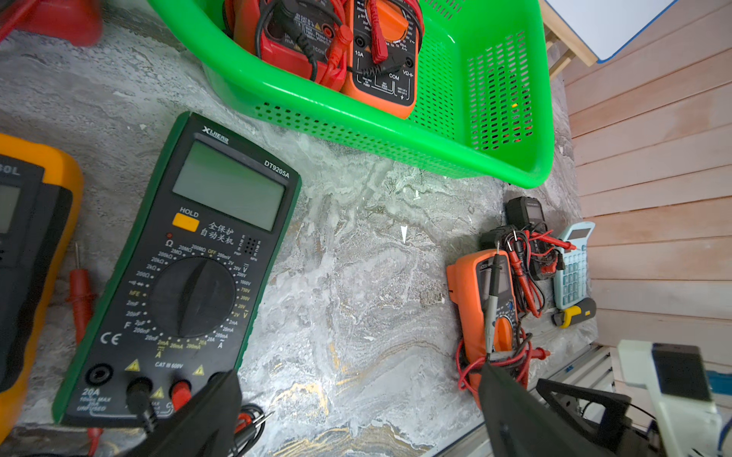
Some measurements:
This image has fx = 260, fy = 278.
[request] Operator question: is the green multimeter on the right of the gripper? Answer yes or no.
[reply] No.
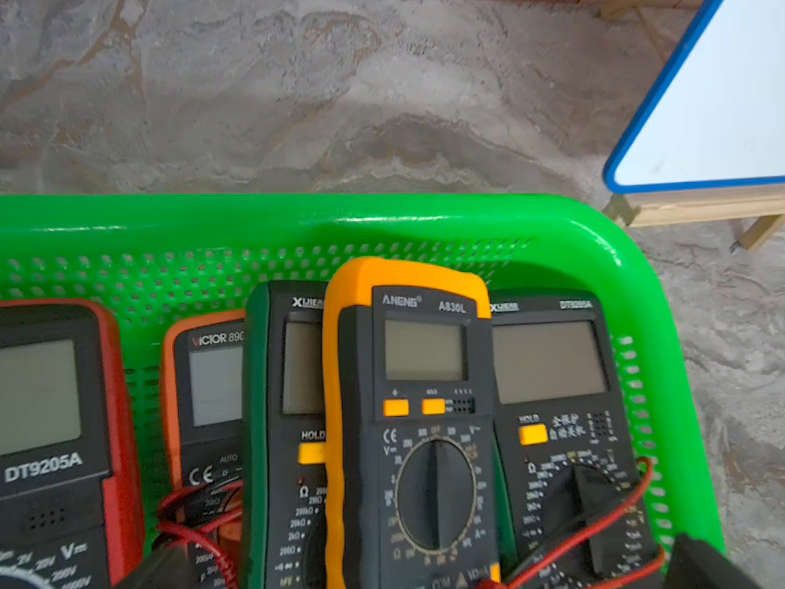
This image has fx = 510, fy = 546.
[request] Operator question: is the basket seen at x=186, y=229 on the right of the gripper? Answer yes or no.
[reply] No.
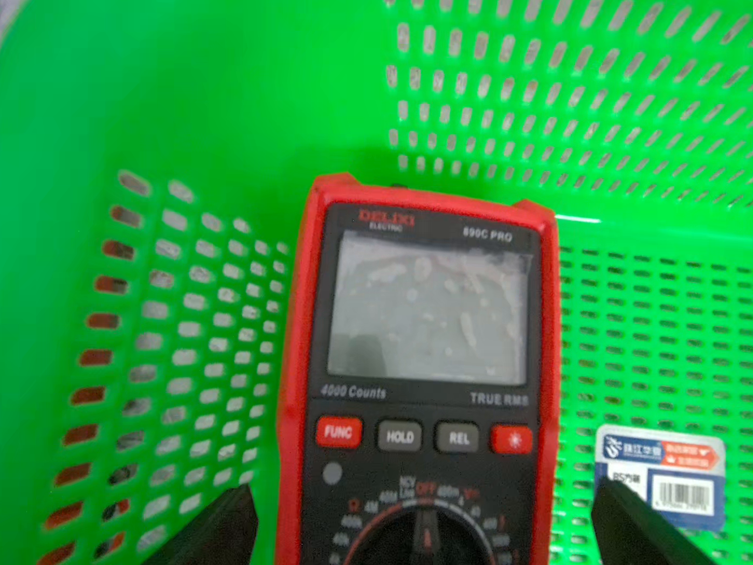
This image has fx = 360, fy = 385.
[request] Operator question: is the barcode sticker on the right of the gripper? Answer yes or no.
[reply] Yes.
